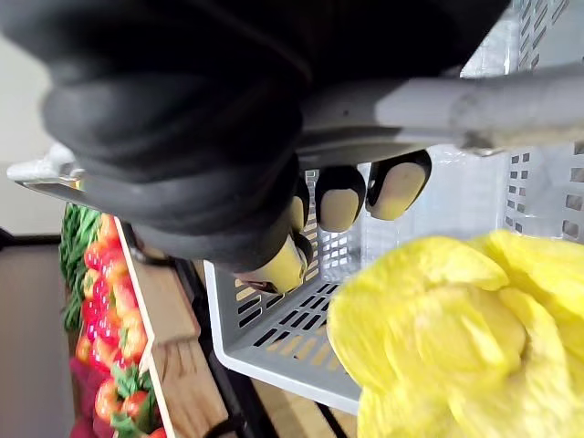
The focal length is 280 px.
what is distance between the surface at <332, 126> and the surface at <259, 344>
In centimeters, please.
Approximately 26.3 centimeters.
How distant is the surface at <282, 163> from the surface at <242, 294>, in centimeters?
Approximately 24.7 centimeters.
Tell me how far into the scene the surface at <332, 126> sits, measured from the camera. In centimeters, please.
Approximately 6.7 centimeters.
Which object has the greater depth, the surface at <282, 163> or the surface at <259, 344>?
The surface at <259, 344>.
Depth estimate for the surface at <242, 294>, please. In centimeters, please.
Approximately 29.0 centimeters.
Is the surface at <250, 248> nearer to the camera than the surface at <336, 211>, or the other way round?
The surface at <250, 248>.
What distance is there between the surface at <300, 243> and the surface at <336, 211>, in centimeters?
Approximately 1.9 centimeters.
